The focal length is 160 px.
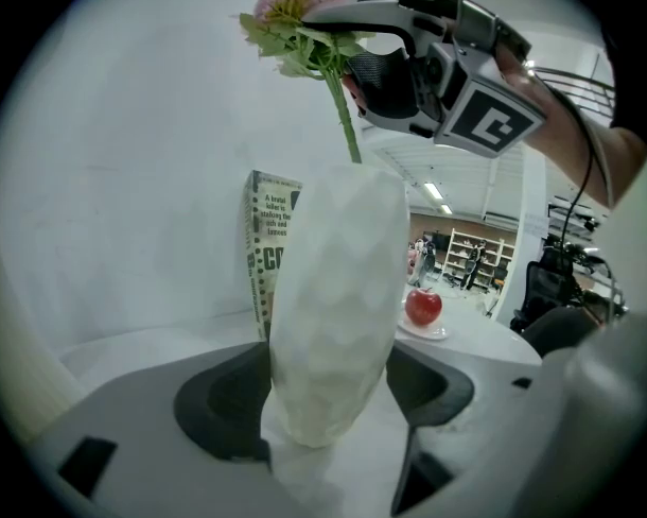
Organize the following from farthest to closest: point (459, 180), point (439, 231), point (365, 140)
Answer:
point (439, 231), point (459, 180), point (365, 140)

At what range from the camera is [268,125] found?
0.734ft

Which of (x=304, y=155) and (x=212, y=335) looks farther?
(x=304, y=155)

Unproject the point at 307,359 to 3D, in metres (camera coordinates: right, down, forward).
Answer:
(-0.007, 0.042, 0.060)

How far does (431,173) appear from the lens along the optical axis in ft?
9.779

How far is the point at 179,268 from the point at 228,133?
0.724ft

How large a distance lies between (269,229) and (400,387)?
0.225 meters

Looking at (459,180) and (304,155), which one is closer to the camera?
(304,155)

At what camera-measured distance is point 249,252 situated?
0.215 metres

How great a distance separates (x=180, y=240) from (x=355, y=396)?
0.913ft

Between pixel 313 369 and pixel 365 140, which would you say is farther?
pixel 365 140

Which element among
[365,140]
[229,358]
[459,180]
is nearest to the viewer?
[229,358]

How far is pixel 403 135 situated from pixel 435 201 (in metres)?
2.992

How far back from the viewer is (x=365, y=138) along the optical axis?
228.5 cm

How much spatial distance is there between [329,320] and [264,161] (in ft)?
0.932

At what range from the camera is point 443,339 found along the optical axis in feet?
0.854

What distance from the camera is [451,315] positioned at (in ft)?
1.283

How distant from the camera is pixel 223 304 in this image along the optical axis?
0.255 metres

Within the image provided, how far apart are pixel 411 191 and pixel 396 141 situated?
2252 mm

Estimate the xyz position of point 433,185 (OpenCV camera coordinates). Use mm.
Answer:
(2633, -1798, 3182)

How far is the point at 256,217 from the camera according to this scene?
0.687 ft

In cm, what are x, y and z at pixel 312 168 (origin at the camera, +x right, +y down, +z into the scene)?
(-2.4, -18.8, 30.4)

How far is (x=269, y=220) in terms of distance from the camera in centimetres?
22.4
